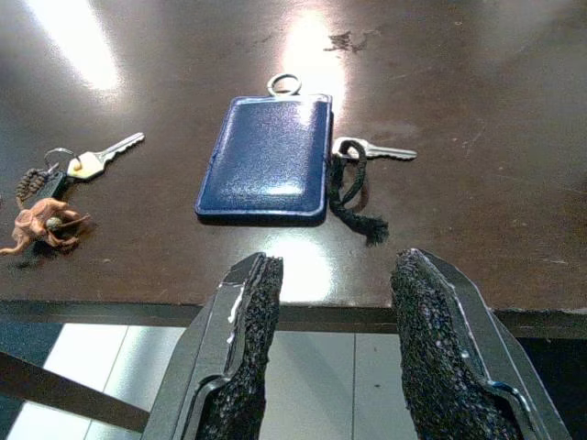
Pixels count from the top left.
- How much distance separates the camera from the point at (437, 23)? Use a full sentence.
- Relative to the camera, the point at (437, 23) sits at a depth of 32 centimeters.
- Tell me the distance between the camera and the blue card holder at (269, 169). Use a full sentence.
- Seen from the camera, the blue card holder at (269, 169) lies at a depth of 21 centimeters.
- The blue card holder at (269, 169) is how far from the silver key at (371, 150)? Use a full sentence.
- The blue card holder at (269, 169) lies at a distance from the silver key at (371, 150) of about 6 centimeters.
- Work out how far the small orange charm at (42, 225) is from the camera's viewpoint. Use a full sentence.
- Seen from the camera, the small orange charm at (42, 225) lies at a depth of 20 centimeters.
